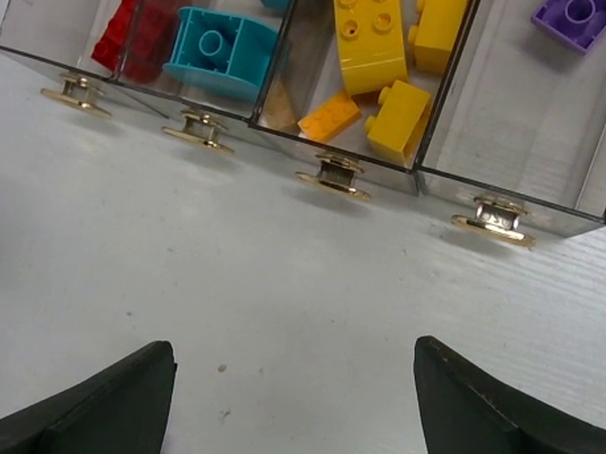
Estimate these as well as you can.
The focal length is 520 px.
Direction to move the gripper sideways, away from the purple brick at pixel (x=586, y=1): left.
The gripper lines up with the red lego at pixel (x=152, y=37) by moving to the left.
